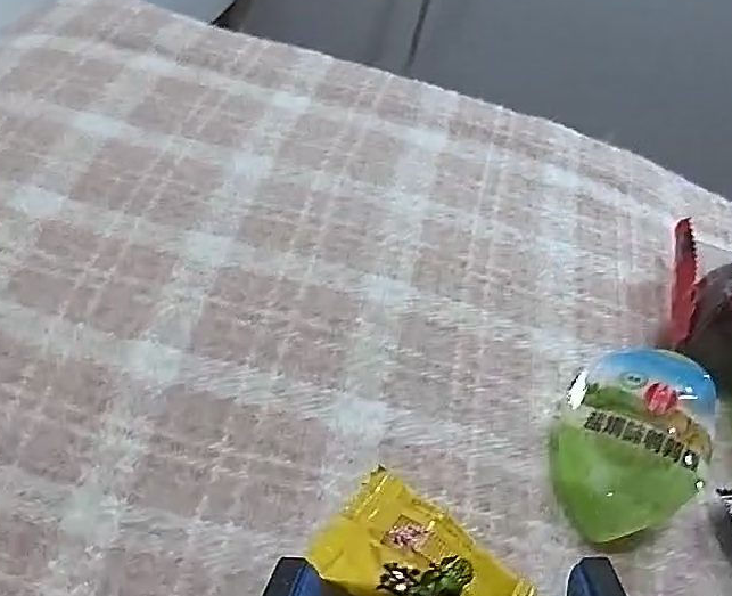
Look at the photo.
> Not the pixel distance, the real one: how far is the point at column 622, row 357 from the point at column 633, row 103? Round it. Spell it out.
fifty-six centimetres
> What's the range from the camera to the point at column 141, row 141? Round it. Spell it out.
twenty centimetres
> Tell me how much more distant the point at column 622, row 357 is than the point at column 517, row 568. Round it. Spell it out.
three centimetres
